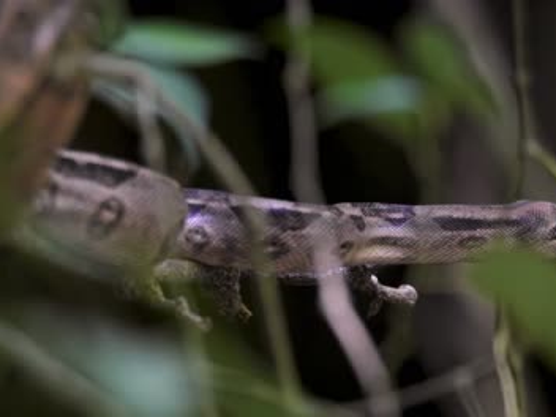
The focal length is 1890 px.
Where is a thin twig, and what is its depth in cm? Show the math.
Location: (239, 187)
Endpoints: (131, 60), (302, 395)
Size in the image = sqrt((302 - 131)^2 + (395 - 60)^2) = 376 px
True size: about 19.9 cm
Depth = focal length * true size / size in the image = 1890 * 19.9 / 376 = 100.0 cm
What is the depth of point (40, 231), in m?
1.018
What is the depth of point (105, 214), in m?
1.071
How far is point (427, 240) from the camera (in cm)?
123.7
